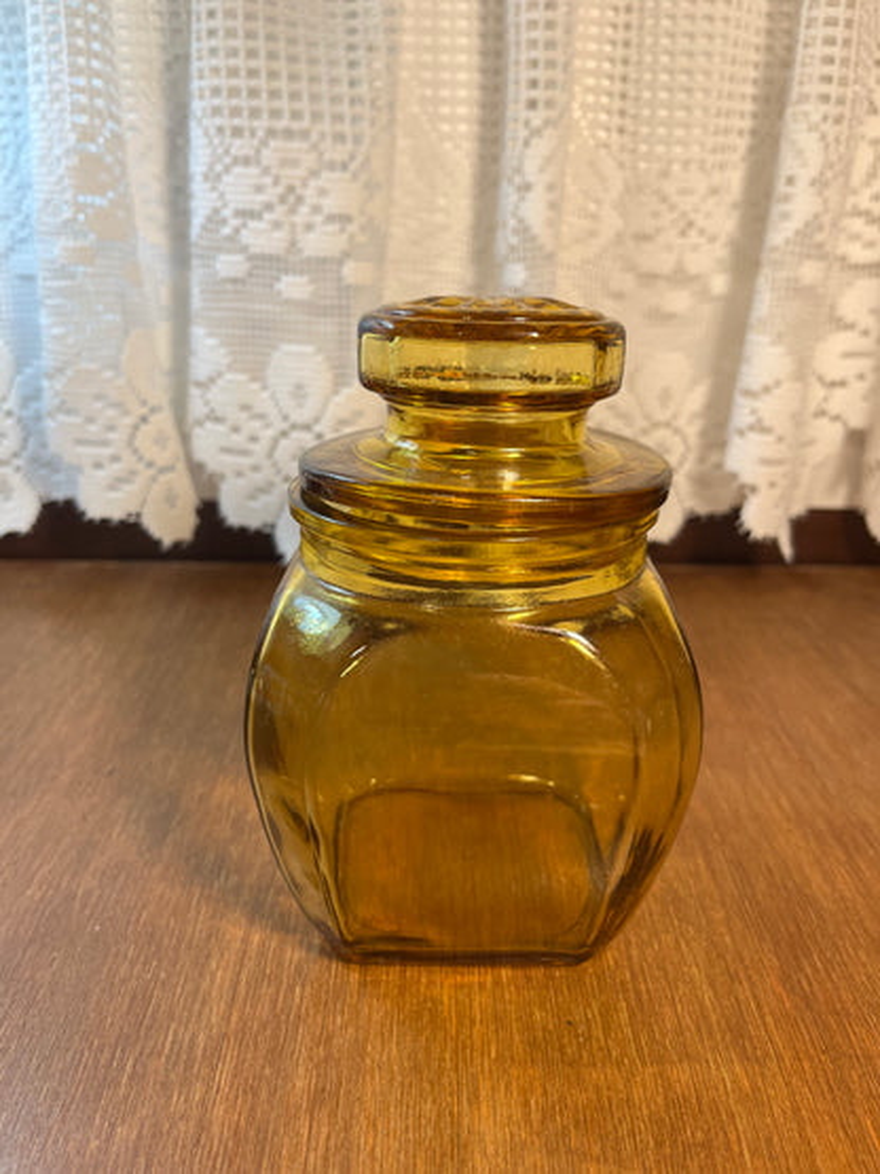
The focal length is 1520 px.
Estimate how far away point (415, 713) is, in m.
0.392
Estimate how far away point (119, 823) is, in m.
0.479
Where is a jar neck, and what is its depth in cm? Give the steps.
Position in the image: (472, 561)
Edges: (303, 557), (642, 565)
Size in the image = sqrt((642 - 303)^2 + (565 - 557)^2) = 339 px
Physical size ≈ 8.5 cm
Depth = focal length * physical size / size in the image = 1520 * 8.5 / 339 = 38.1 cm
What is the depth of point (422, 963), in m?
0.420
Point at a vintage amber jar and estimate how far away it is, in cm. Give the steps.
Position in the image: (474, 648)
Edges: (462, 952), (493, 299)
Size in the image = sqrt((493 - 462)^2 + (952 - 299)^2) = 654 px
Physical size ≈ 16.9 cm
Depth = focal length * physical size / size in the image = 1520 * 16.9 / 654 = 39.3 cm
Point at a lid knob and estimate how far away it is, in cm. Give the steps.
Position in the image: (491, 354)
Edges: (360, 350), (622, 356)
Size in the image = sqrt((622 - 360)^2 + (356 - 350)^2) = 262 px
Physical size ≈ 6.6 cm
Depth = focal length * physical size / size in the image = 1520 * 6.6 / 262 = 38.3 cm
